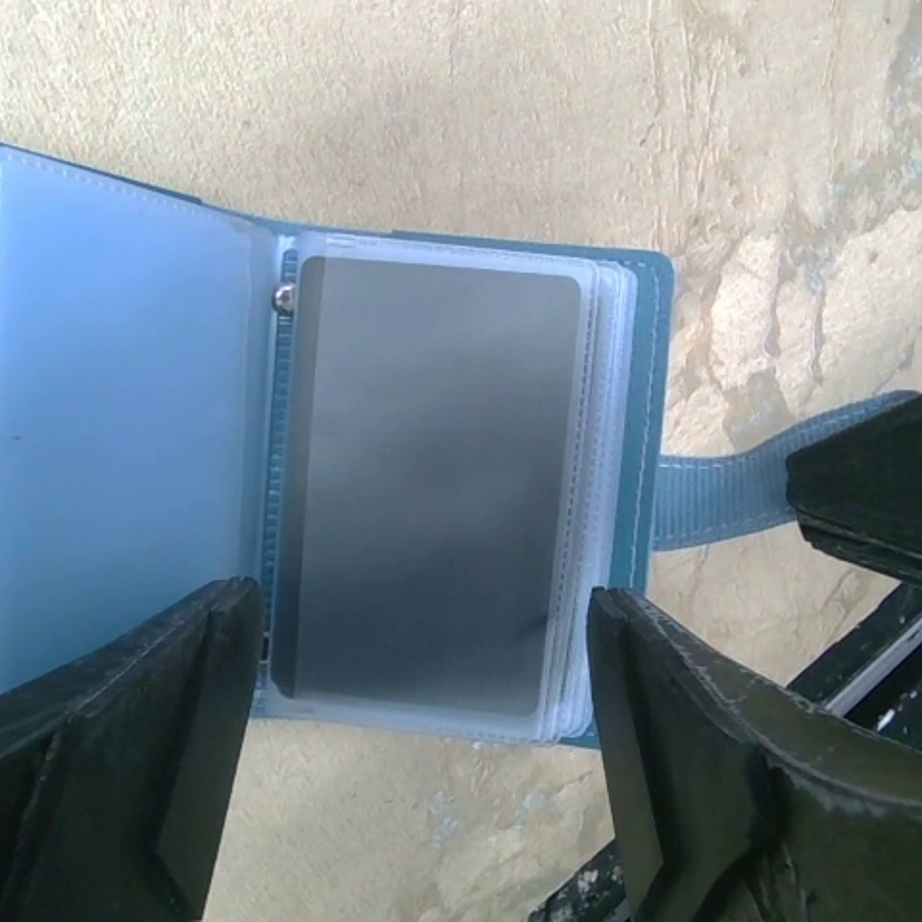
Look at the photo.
The distance from the camera to the grey card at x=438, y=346 is 15.6cm.
